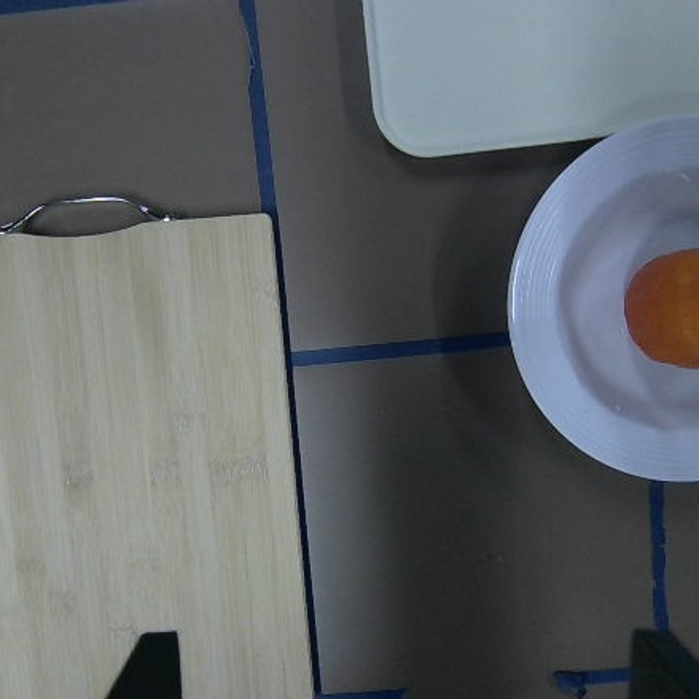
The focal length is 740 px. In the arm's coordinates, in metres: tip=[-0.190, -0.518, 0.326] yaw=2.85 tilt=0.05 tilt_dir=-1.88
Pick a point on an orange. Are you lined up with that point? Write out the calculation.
Orange: at (693, 301)
Where the gripper would land: (364, 440)
Offset right in the picture ≈ 0.183 m
Offset up in the picture ≈ 0.083 m
Picture right, in the arm's axes = (cos(yaw), sin(yaw)) = (cos(2.85), sin(2.85)) = (-0.958, 0.287)
Picture up, in the arm's axes = (-sin(yaw), cos(yaw)) = (-0.287, -0.958)
Move = offset right * picture right + offset up * picture up = 0.183 * (-0.958, 0.287) + 0.083 * (-0.287, -0.958) = (-0.199, -0.027) m
Target = tip + move = (-0.190, -0.518) + (-0.199, -0.027) = (-0.389, -0.545) m
Length of the move = sqrt((-0.199)^2 + (-0.027)^2) = 0.201 m
Lined up (within 0.02 m)? 0.201 >= 0.02, so no
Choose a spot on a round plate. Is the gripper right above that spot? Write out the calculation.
Round plate: at (664, 187)
Where the gripper would land: (364, 440)
Offset right in the picture ≈ 0.188 m
Offset up in the picture ≈ 0.157 m
Picture right, in the arm's axes = (cos(yaw), sin(yaw)) = (cos(2.85), sin(2.85)) = (-0.958, 0.287)
Picture up, in the arm's axes = (-sin(yaw), cos(yaw)) = (-0.287, -0.958)
Move = offset right * picture right + offset up * picture up = 0.188 * (-0.958, 0.287) + 0.157 * (-0.287, -0.958) = (-0.225, -0.096) m
Target = tip + move = (-0.190, -0.518) + (-0.225, -0.096) = (-0.415, -0.614) m
Length of the move = sqrt((-0.225)^2 + (-0.096)^2) = 0.245 m
Lined up (within 0.02 m)? 0.245 >= 0.02, so no
